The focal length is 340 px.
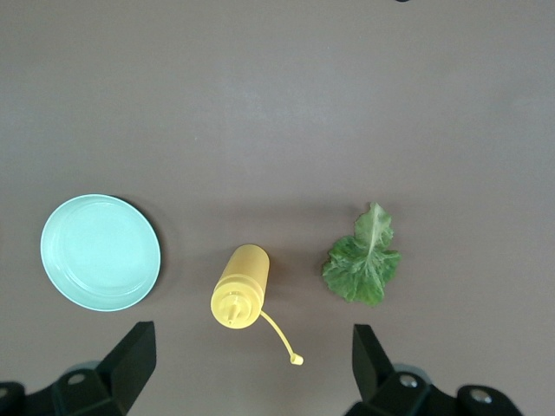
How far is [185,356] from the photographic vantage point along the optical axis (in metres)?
0.60

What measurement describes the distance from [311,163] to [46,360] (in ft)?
1.96

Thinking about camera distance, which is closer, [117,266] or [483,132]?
[483,132]

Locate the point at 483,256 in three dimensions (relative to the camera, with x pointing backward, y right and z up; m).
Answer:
(-0.552, 0.338, -0.077)

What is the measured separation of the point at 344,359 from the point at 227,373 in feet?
0.69

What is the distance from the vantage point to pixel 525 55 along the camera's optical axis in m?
0.50

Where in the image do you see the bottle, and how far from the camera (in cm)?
(238, 286), 39.8 cm

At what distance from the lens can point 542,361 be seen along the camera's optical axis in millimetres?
581

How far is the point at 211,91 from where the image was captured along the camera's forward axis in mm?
521

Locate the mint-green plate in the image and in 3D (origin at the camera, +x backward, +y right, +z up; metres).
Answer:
[101, 251], at (-0.562, -0.301, -0.071)

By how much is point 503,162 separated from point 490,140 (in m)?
0.04

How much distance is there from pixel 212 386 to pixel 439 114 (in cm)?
60.3

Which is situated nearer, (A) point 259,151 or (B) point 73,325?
(A) point 259,151

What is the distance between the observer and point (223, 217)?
553 millimetres

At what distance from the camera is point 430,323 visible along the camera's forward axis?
0.57 metres

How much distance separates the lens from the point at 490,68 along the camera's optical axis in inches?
19.75

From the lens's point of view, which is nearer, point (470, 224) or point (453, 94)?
point (453, 94)

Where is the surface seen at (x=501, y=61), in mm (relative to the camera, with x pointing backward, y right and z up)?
(-500, 334, 223)

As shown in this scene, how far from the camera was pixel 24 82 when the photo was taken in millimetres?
527

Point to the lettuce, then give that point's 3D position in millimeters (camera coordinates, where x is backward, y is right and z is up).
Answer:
(362, 260), at (-541, 134, -82)
